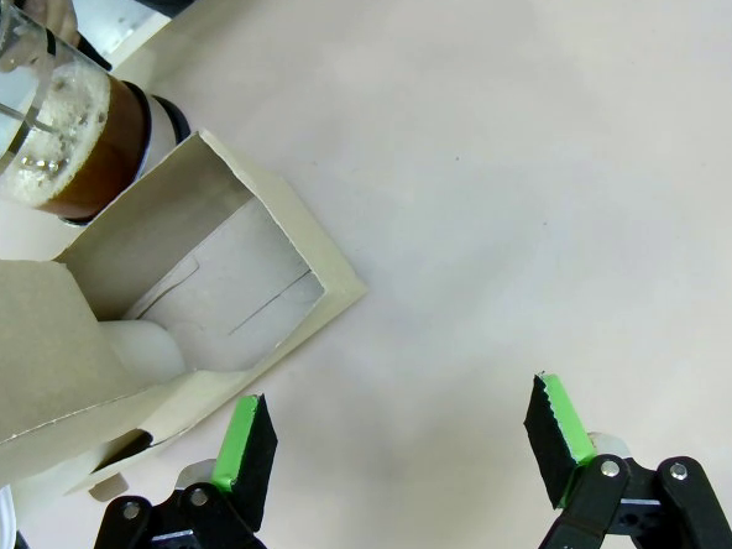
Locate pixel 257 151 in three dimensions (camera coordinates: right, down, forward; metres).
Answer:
(-0.066, -0.075, 0.260)

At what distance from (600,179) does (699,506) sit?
19.8 centimetres

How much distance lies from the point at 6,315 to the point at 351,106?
0.209m

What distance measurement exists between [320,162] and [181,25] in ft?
0.552

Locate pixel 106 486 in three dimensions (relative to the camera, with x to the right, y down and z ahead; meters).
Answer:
(-0.189, 0.152, 0.261)

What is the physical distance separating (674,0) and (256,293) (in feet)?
1.163

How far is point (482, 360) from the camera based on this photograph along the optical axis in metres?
0.230

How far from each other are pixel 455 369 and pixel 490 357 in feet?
0.064

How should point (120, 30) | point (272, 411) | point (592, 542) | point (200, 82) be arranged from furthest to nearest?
point (120, 30) → point (200, 82) → point (272, 411) → point (592, 542)

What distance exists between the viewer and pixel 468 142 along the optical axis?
24.0 centimetres

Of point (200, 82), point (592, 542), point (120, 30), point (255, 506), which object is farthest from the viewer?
point (120, 30)

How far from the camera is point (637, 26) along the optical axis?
0.227 metres

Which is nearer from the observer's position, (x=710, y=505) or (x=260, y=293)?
(x=710, y=505)

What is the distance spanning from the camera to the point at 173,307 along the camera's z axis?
0.261m

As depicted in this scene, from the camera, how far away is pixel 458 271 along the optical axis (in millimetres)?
236

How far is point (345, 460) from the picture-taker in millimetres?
237

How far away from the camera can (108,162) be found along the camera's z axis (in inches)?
7.99

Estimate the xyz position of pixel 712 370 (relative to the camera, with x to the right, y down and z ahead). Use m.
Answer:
(0.207, 0.056, 0.206)

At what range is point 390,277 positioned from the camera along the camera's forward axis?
24.1 cm

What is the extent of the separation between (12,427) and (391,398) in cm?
18.5

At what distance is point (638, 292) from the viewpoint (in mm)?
218

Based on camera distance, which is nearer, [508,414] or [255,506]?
[255,506]
